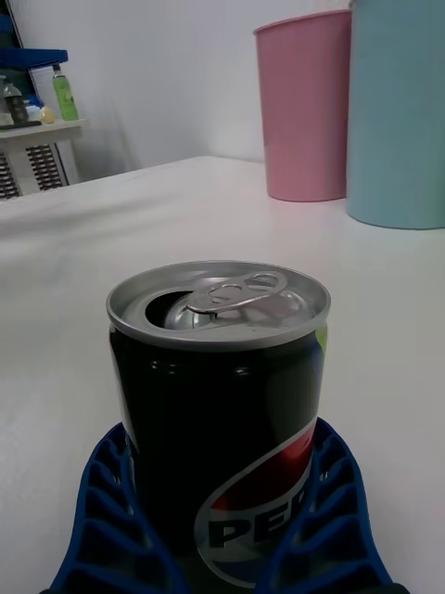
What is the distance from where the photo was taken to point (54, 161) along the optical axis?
2.976m

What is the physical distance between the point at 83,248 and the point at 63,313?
0.168 m

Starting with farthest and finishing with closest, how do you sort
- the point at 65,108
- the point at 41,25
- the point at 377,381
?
the point at 41,25, the point at 65,108, the point at 377,381

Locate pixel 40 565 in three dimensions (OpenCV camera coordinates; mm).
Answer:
(-72, 107, 145)

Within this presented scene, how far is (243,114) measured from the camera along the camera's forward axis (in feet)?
2.703

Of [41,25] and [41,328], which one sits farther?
[41,25]

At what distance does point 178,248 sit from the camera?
432mm

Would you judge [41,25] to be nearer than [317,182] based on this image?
No

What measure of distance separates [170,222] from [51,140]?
50.30 inches

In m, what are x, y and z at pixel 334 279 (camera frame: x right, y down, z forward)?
(0.102, -0.018, 0.322)

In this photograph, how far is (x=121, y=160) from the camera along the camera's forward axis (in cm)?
167.4

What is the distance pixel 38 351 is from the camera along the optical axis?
0.916 feet

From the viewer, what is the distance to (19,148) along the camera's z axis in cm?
144.7

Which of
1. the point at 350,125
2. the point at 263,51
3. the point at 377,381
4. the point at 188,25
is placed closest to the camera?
the point at 377,381

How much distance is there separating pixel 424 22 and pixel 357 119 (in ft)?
0.318

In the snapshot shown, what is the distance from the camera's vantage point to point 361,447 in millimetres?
175

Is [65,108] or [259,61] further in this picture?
[65,108]

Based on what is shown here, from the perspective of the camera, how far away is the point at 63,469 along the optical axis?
0.602 feet

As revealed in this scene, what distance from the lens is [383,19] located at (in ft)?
1.074

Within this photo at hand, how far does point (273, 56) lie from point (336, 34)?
0.079 m

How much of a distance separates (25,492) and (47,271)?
0.293m

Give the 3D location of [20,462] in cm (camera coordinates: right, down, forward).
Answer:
(-10.4, 8.6, 19.0)

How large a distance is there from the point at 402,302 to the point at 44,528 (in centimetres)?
26.8
